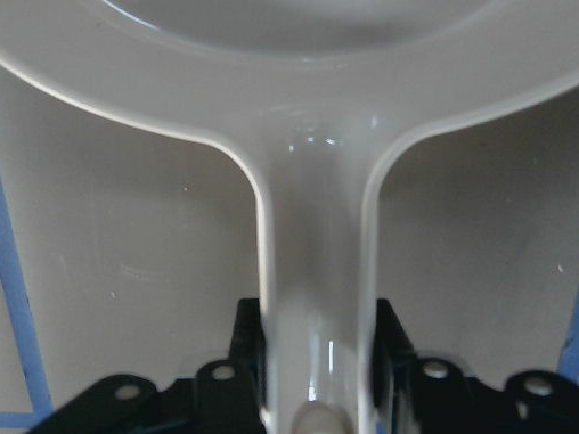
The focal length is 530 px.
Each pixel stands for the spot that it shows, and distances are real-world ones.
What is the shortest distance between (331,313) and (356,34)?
0.299 feet

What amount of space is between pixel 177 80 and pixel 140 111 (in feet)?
0.071

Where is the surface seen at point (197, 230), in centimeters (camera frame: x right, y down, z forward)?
(-3.6, 0.5, 20.9)

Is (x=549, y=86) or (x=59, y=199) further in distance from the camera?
(x=59, y=199)

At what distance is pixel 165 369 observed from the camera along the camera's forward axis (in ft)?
0.775

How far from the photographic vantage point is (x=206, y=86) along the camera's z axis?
0.163 m

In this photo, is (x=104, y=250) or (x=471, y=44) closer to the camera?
(x=471, y=44)

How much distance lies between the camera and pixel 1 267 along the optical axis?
217mm

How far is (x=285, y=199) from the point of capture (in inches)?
6.01

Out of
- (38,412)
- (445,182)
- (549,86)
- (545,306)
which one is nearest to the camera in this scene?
(549,86)

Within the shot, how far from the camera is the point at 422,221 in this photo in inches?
8.17

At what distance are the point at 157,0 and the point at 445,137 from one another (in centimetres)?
11.0

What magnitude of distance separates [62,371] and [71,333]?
0.023 meters

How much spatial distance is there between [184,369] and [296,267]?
0.108 meters

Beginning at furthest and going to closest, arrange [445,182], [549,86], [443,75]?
1. [445,182]
2. [443,75]
3. [549,86]

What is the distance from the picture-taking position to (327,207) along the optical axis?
0.153m

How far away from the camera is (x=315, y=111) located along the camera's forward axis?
0.504ft

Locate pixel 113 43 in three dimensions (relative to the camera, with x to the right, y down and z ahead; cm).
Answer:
(-5.5, -5.4, 16.4)

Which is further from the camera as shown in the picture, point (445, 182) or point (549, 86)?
point (445, 182)

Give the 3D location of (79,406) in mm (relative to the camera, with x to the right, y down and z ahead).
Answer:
(-38, 34, 97)

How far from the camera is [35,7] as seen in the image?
152 millimetres

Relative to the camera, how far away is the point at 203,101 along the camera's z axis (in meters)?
0.156

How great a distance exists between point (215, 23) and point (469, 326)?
157 mm
